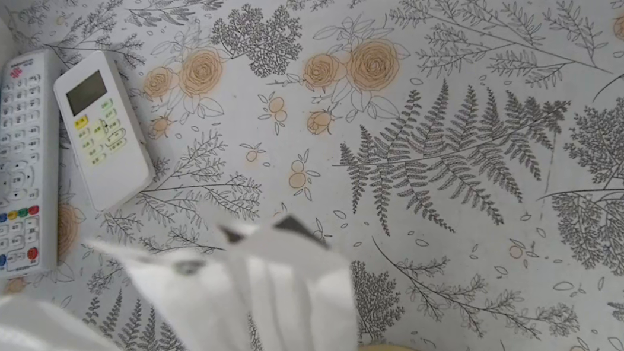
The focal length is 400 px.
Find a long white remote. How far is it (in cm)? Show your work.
Pixel: (26, 131)
Edge pixels: (24, 273), (30, 53)
Size in the image = sqrt((30 - 24)^2 + (273 - 53)^2) = 220 px
Actual size: about 17.7 cm
Distance = focal length * actual size / size in the image = 400 * 17.7 / 220 = 32.2 cm
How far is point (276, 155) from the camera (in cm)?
30.2
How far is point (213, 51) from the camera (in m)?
0.335
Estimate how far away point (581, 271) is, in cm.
24.1
